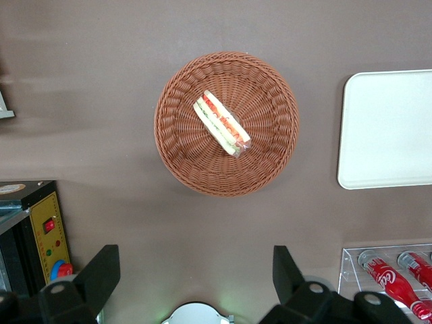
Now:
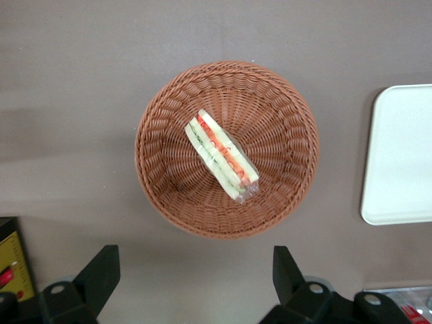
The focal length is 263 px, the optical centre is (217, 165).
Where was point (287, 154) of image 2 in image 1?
[275, 128]
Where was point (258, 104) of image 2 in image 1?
[251, 87]
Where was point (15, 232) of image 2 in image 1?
[55, 192]
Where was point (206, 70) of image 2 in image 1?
[210, 59]
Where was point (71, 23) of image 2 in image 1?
[106, 24]
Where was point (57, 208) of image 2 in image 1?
[88, 173]
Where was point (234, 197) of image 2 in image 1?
[231, 153]
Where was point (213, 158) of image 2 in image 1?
[215, 126]
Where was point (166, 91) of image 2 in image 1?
[179, 75]
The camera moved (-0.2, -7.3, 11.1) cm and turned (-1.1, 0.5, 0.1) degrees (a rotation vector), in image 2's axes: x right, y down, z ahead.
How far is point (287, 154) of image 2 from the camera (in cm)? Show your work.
Match in image 1: (275, 128)
Lens distortion: small
Without the rotation = (275, 128) rotated by (1.1, -0.5, -0.1) degrees = (273, 123)
Disparity in y = 123 - 154 = -31 px
Pixels from centre = 123 - 165 = -42 px
Depth = (focal length * move down - pixels from centre * move ahead) / disparity = (263 * (-7.3) - (-42) * 11.1) / (-31) = (-1919.9 - (-466.2)) / (-31) = -1453.7 / (-31) = 46.9 cm
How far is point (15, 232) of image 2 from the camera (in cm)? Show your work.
Match in image 1: (55, 192)
Lens distortion: small
Without the rotation = (55, 192) rotated by (1.1, -0.5, -0.1) degrees = (52, 187)
Disparity in y = 187 - 232 = -45 px
Pixels from centre = 187 - 165 = 22 px
Depth = (focal length * move down - pixels from centre * move ahead) / disparity = (263 * (-7.3) - 22 * 11.1) / (-45) = (-1919.9 - 244.2) / (-45) = -2164.1 / (-45) = 48.1 cm
